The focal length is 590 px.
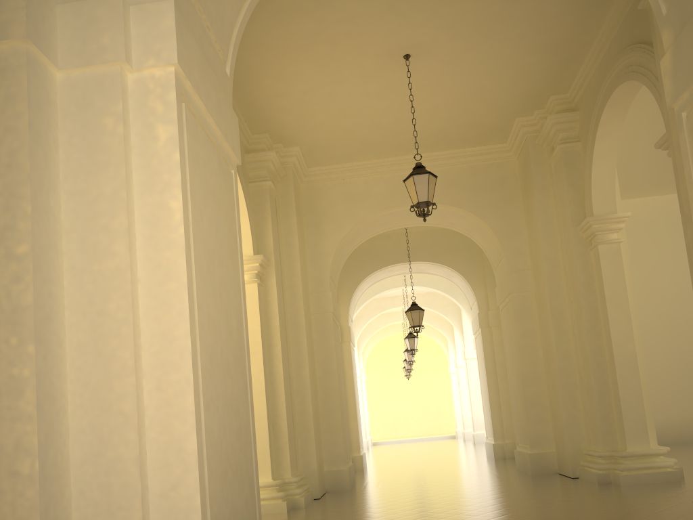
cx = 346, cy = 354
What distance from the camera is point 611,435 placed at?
963cm

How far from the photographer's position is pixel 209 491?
353cm

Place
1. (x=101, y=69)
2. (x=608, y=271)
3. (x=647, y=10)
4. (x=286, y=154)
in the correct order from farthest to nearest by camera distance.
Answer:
(x=286, y=154) > (x=608, y=271) > (x=647, y=10) > (x=101, y=69)

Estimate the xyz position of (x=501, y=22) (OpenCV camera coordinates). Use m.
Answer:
(2.14, -4.59, 8.20)

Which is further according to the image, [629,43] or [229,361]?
[629,43]

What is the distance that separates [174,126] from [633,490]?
7744 millimetres

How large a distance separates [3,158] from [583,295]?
8869 millimetres

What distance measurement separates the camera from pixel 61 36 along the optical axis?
3.61m

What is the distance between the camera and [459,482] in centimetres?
1133

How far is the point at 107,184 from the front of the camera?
11.5 feet

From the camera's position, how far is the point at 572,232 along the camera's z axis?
10.1m

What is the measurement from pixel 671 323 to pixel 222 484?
15386 mm

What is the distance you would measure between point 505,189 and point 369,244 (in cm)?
541

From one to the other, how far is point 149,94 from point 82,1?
26.8 inches

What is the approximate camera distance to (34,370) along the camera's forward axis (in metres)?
3.11

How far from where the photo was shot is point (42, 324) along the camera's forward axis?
3.21 metres

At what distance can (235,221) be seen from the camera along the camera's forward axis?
4.81m

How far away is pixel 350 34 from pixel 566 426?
284 inches

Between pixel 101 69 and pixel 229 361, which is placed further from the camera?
pixel 229 361

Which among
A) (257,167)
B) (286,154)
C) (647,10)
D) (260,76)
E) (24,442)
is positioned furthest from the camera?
(286,154)

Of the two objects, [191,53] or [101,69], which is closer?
[101,69]

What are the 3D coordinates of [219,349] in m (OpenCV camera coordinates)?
(-0.86, -0.03, 4.02)

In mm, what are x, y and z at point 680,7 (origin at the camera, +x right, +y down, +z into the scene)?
(2536, -2638, 4501)
